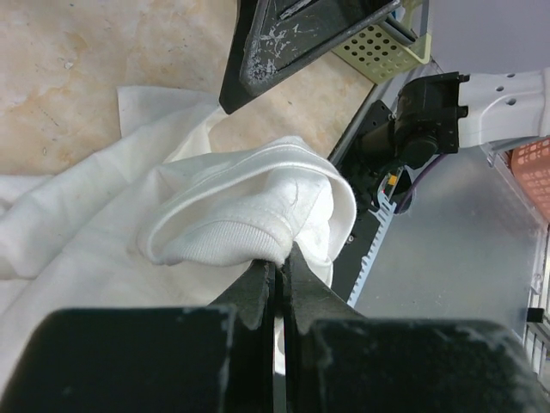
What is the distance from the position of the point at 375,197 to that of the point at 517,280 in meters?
0.413

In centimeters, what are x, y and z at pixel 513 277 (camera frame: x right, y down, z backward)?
(45.3, 13.6, -64.3)

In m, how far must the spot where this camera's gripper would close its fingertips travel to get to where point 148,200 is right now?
0.149

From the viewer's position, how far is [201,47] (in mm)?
383

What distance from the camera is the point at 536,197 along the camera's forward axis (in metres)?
0.734

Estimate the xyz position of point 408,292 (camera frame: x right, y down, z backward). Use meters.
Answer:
(0.185, 0.121, -0.478)

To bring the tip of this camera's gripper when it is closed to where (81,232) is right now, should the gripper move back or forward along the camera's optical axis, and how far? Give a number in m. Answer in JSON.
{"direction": "forward", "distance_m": 0.101}

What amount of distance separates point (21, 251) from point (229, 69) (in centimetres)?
18.2

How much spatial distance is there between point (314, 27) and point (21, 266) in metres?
0.233

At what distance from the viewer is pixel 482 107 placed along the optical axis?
346 millimetres

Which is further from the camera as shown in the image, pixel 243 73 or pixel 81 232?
pixel 81 232

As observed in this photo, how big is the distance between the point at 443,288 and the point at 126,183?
474 millimetres

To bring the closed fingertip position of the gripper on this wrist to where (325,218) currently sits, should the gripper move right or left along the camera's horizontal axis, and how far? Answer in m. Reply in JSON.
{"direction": "right", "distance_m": 0.021}

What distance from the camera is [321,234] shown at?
164 millimetres

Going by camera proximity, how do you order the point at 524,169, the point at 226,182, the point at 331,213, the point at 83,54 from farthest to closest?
the point at 524,169 → the point at 83,54 → the point at 331,213 → the point at 226,182

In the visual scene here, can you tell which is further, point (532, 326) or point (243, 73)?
point (532, 326)

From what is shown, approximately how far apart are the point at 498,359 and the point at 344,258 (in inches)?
15.90

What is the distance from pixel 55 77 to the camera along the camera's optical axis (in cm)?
29.7

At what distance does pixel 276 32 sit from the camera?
157mm

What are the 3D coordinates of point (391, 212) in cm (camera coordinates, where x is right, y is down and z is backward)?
(16.5, 0.7, -49.5)

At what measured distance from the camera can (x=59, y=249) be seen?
0.801 ft

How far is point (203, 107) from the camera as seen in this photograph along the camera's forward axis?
364mm

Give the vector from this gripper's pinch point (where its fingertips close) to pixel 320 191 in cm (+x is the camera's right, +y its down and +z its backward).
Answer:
(1.8, -2.6, -0.9)

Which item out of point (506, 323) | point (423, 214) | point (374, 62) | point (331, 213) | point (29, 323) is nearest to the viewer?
point (331, 213)

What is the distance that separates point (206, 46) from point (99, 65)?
0.404 feet

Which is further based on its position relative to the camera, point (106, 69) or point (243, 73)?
point (106, 69)

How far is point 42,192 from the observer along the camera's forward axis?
241 mm
